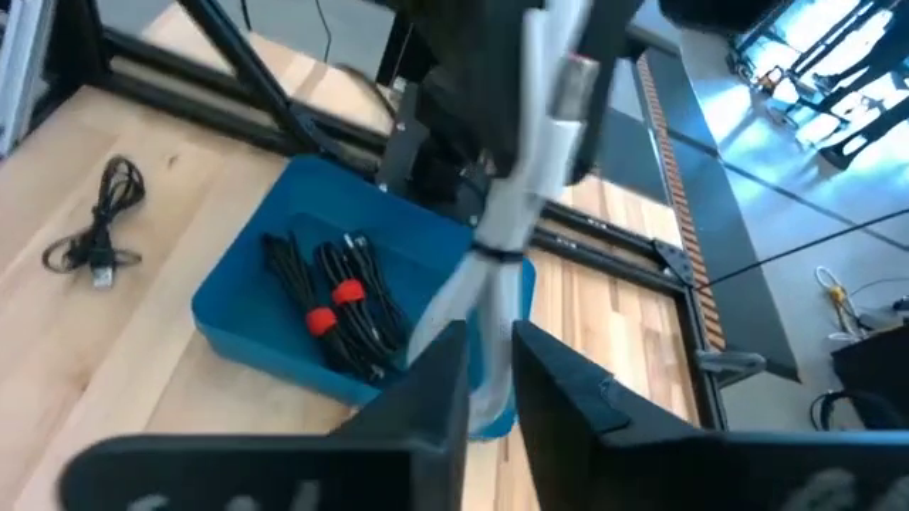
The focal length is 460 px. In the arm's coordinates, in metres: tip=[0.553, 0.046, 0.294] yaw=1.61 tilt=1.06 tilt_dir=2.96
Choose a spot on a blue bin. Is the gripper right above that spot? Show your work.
Blue bin: pixel (229, 304)
Spot straight below the gripper: below the image
Offset right in the image: about -0.101 m
Offset up in the image: about 0.151 m
Image right, in the arm's axes = (cos(yaw), sin(yaw)) = (cos(1.61), sin(1.61)) = (-0.039, 0.999)
Image up, in the arm's axes = (-sin(yaw), cos(yaw)) = (-0.999, -0.039)
Move = offset right * image right + offset up * image up = -0.101 * (-0.039, 0.999) + 0.151 * (-0.999, -0.039) = (-0.147, -0.107) m
Target = tip + move = (0.553, 0.046) + (-0.147, -0.107) = (0.406, -0.061) m
Distance to move = sqrt((-0.147)^2 + (-0.107)^2) = 0.182 m
Lined up (within 0.02 m)? 0.182 >= 0.02, so no
